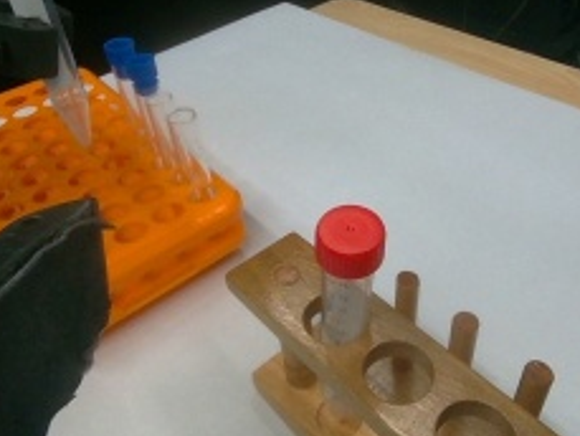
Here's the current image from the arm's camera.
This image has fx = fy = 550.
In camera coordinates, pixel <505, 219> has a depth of 13.4 inches.
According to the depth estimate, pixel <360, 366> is 7.1 inches from the camera.
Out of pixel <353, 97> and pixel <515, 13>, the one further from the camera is pixel <515, 13>.
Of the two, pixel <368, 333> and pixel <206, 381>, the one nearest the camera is pixel <368, 333>.
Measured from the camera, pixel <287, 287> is 8.2 inches away.
